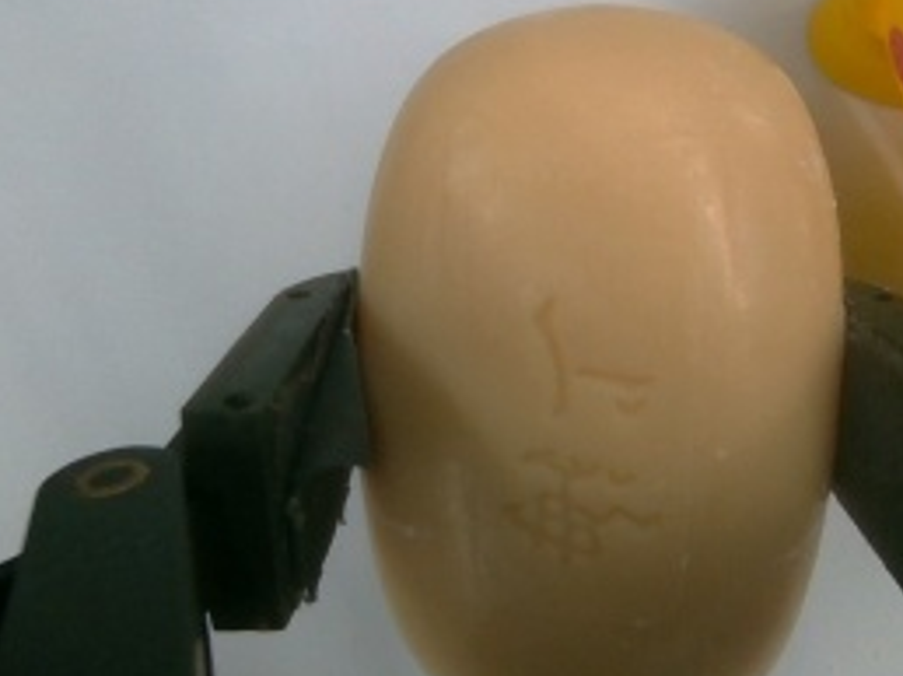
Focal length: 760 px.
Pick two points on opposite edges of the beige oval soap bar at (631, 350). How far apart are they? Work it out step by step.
Physical span ≈ 5.2 cm
Edges: (362, 350), (838, 350)
Span in the image = 838 − 362 = 476 px
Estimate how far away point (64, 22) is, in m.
0.167
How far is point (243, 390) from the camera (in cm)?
6.7
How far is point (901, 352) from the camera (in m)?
0.075
